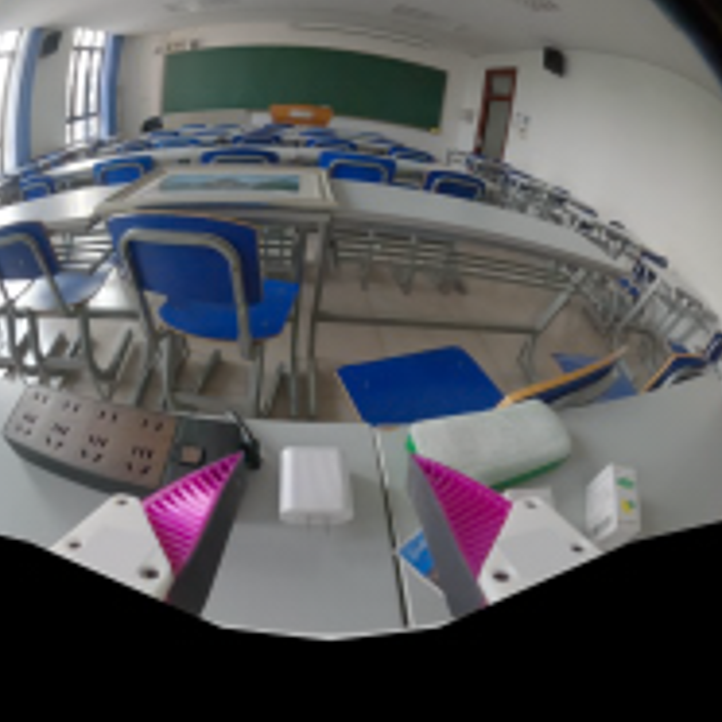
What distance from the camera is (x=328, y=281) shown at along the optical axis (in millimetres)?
2044

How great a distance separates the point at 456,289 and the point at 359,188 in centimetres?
147.2

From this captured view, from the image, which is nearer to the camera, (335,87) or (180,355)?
(180,355)

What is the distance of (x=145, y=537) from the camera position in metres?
0.073

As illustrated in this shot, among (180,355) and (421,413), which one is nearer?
(421,413)

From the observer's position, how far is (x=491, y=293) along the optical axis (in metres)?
2.349

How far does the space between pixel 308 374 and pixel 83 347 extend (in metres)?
0.894

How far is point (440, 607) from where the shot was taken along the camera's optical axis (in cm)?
18.3

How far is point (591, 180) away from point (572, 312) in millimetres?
2042

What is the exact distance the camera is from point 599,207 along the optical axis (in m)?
2.924

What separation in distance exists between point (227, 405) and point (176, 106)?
6.397 meters

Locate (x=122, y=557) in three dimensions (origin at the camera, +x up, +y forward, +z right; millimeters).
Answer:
(-55, 61, -61)

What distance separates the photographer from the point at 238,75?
4163mm

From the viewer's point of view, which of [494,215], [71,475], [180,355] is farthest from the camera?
[180,355]

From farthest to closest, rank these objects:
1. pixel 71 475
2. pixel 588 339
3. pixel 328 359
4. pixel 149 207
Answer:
pixel 588 339 > pixel 328 359 > pixel 149 207 > pixel 71 475

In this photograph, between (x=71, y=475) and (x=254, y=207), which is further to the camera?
(x=254, y=207)

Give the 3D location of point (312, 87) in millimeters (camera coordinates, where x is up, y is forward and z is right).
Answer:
(4942, 4635, -765)

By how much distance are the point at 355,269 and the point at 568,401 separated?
198.9cm

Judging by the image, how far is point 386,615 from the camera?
17.9 cm

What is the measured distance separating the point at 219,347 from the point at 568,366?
4.677ft

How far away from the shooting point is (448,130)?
5.602 metres

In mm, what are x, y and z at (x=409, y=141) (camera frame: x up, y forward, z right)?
(4303, 5692, 1066)

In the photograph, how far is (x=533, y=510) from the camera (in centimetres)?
9.5
